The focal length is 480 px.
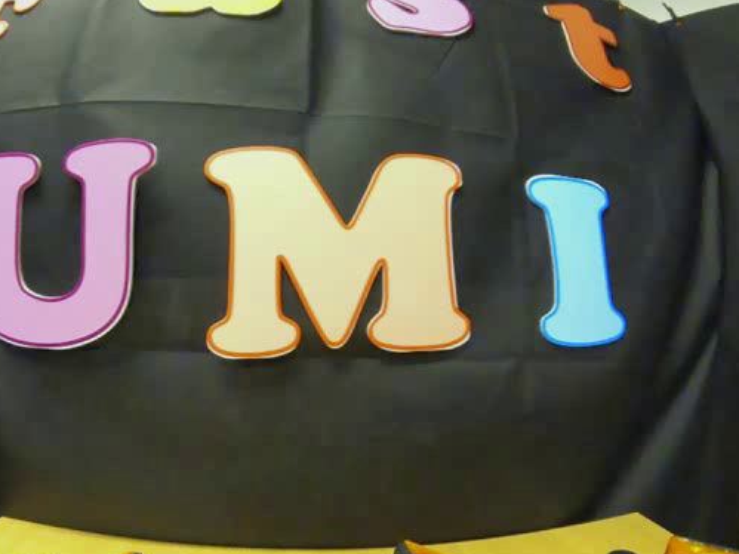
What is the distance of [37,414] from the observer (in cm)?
48.0

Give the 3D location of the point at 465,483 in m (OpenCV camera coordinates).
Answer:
(0.152, 0.328, 0.617)

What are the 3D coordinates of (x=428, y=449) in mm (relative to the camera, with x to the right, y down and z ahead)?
(89, 263, 610)

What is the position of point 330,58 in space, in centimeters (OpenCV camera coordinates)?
(-3.9, -37.0, 63.6)

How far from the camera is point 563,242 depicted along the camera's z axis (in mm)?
679

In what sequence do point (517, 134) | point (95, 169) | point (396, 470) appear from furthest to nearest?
point (517, 134)
point (396, 470)
point (95, 169)

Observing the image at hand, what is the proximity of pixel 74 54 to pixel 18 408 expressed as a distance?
59.0 centimetres

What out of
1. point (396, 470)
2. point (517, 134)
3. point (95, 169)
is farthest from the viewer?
point (517, 134)

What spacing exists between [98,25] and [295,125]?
37.3 centimetres

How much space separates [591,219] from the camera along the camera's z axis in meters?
0.697

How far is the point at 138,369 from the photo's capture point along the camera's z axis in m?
0.520

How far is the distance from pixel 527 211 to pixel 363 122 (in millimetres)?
271

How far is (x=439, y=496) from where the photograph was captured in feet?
2.003

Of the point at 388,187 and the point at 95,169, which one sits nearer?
the point at 95,169

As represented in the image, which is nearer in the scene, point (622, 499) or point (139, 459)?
point (139, 459)

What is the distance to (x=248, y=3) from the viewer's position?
0.631 m

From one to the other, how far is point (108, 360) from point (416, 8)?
799 millimetres

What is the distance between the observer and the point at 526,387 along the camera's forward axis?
0.646 meters

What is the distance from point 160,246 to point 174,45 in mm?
352

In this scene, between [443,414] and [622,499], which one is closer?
[443,414]

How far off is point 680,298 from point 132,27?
1.039 metres

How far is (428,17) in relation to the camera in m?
0.707

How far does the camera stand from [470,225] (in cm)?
64.2
